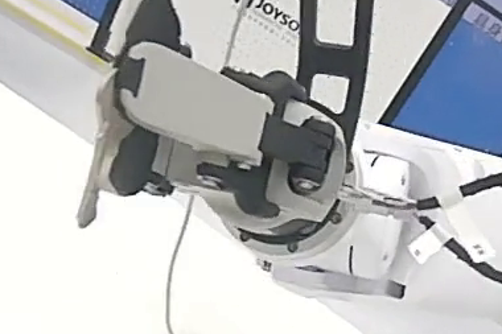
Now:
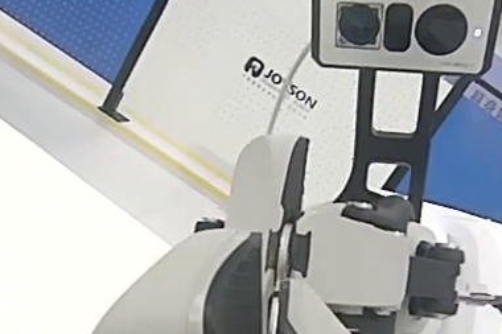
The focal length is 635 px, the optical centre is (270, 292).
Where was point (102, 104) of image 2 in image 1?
[90, 44]
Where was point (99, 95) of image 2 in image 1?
[86, 34]
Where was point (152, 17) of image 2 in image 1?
out of view
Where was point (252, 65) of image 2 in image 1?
out of view
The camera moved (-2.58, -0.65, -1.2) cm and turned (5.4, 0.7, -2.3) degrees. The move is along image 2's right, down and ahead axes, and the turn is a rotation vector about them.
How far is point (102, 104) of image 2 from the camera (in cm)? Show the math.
Match in image 1: (90, 44)
Lens distortion: small
Corrected for the turn = (90, 44) rotated by (-5.4, -0.7, 2.3) degrees = (96, 103)
Disparity in x = 96 − 102 = -6 px, too small to triangulate
Depth by eye ≈ 328.6 cm
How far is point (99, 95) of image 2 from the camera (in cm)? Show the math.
Match in image 1: (86, 34)
Lens distortion: small
Corrected for the turn = (86, 34) rotated by (-5.4, -0.7, 2.3) degrees = (93, 94)
Disparity in x = 93 − 99 = -6 px, too small to triangulate
Depth by eye ≈ 331.9 cm
